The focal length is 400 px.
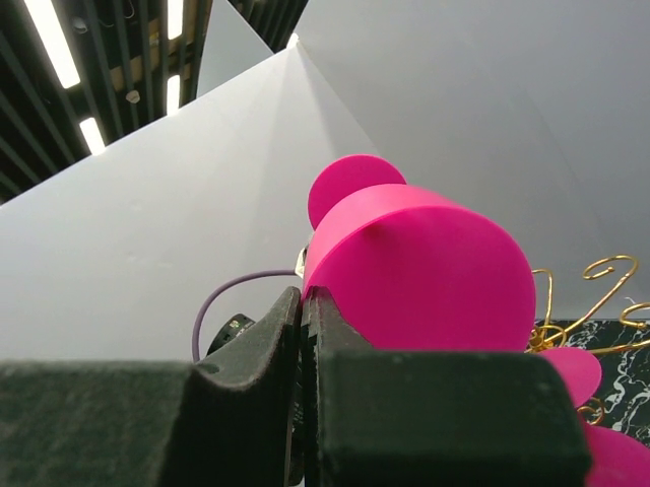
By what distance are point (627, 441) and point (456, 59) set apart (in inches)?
27.29

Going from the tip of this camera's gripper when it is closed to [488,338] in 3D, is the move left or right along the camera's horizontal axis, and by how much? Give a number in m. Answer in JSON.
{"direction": "right", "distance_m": 0.073}

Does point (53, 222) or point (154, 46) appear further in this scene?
point (154, 46)

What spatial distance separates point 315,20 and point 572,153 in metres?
0.659

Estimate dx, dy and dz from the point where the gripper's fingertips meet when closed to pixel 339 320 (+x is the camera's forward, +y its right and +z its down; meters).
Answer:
(-0.045, 0.012, 0.002)

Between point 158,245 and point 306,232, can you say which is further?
point 306,232

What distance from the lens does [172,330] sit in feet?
2.757

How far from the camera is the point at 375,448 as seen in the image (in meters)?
0.029

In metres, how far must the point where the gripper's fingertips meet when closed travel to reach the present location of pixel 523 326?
0.085

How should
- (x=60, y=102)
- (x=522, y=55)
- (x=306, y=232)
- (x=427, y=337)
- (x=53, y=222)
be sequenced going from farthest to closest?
(x=60, y=102) > (x=306, y=232) > (x=53, y=222) > (x=522, y=55) > (x=427, y=337)

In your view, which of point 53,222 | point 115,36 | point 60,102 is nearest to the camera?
point 53,222

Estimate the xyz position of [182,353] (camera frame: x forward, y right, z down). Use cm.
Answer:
(84.1, -30.3, 22.5)

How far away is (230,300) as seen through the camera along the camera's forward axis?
89.2cm

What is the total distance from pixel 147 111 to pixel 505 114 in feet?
10.620

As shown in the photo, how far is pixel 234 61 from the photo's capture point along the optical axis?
121.5cm

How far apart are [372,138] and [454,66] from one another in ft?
1.100

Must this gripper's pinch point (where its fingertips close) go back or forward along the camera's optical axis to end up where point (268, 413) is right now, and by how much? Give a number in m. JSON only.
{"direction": "back", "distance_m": 0.100}

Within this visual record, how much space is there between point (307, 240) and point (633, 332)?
27.30 inches

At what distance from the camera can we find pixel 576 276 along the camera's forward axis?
86.6 cm

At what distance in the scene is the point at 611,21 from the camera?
0.566 meters

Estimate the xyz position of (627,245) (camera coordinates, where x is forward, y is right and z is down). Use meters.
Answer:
(0.740, 0.565, -0.004)

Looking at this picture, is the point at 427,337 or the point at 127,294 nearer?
the point at 427,337

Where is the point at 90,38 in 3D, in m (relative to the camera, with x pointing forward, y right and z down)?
(2.227, -1.324, -1.181)

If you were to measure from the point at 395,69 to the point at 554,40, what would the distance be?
0.338 meters

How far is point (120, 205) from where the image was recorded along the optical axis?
2.757ft

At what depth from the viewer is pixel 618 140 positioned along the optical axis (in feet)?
2.134

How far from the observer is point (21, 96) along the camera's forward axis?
2.280 m
